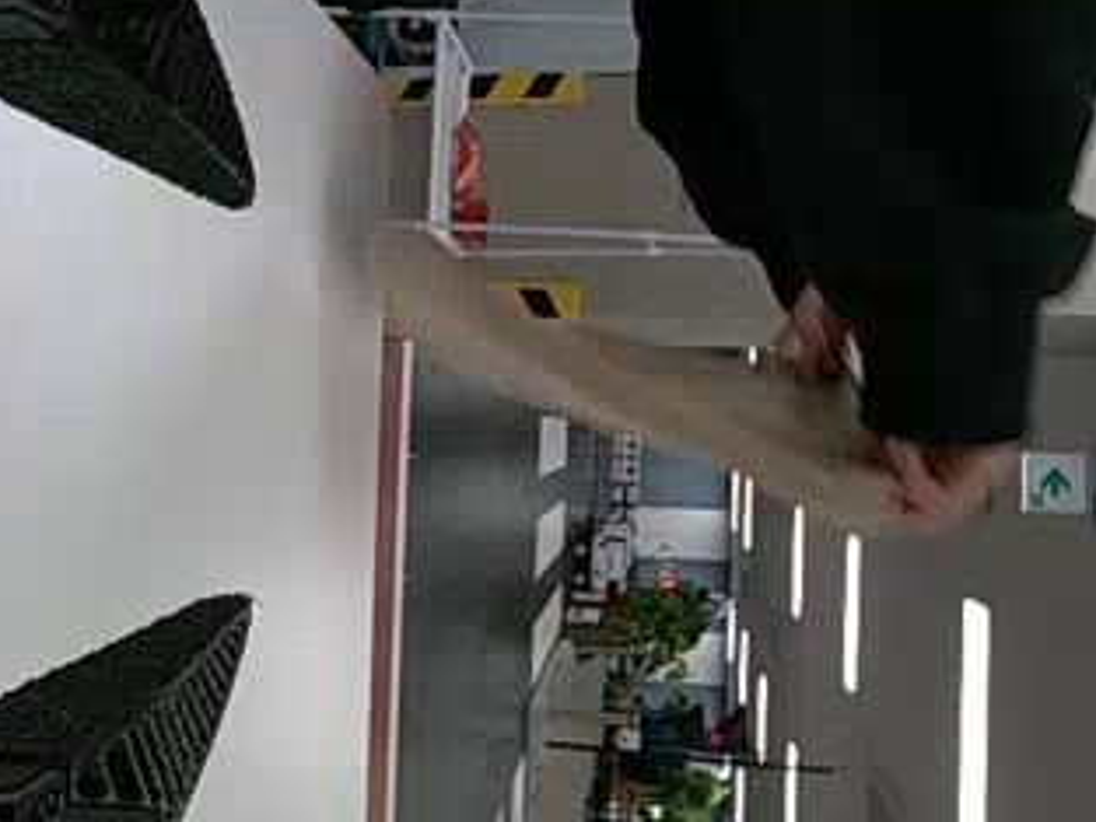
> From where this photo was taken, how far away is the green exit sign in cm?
282 cm
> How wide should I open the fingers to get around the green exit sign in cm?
24 cm
